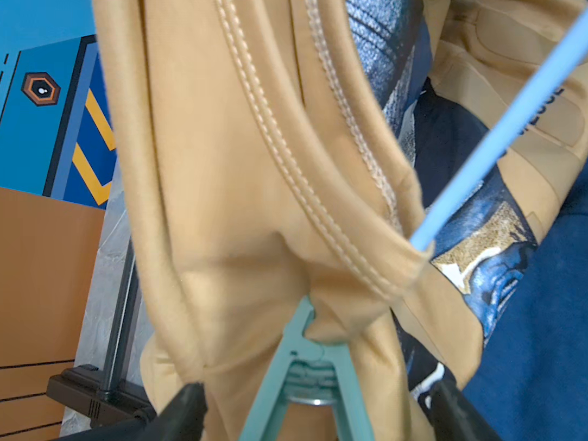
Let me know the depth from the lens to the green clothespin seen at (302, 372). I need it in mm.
94 mm
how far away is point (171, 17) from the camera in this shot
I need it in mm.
76 mm
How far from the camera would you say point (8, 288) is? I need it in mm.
493 mm
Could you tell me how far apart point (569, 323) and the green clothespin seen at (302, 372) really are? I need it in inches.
4.5 in
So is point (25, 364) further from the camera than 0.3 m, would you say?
yes
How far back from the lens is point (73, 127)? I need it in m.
0.556 m
